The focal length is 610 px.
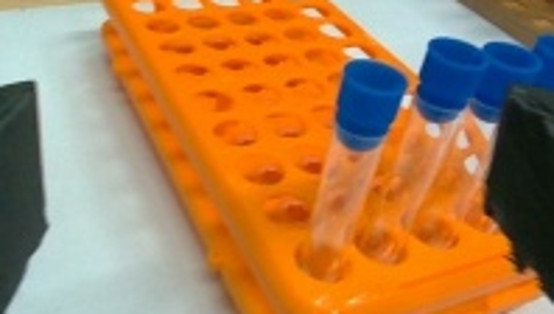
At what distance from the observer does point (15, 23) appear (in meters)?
0.368

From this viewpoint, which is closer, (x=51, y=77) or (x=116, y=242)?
(x=116, y=242)

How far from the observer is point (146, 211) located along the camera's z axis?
0.879 feet

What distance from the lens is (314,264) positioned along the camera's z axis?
0.669 feet

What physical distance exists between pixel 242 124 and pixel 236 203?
0.152ft

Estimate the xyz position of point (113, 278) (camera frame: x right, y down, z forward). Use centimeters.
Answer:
(-6.4, 4.8, 23.7)

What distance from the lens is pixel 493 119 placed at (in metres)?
0.185

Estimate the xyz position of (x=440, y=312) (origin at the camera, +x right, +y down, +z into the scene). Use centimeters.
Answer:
(5.5, 5.3, 22.3)

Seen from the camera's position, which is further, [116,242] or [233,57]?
[233,57]

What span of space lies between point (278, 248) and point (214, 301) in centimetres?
5.3

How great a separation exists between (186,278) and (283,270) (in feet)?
0.213

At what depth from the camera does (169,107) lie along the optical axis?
0.255 meters

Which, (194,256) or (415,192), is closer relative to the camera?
(415,192)

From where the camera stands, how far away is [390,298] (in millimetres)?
196

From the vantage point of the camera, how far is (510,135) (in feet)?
0.316

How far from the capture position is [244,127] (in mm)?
249

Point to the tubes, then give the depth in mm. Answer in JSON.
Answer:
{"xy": [426, 149], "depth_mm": 182}

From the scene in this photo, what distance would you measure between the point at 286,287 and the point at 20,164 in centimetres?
11.8
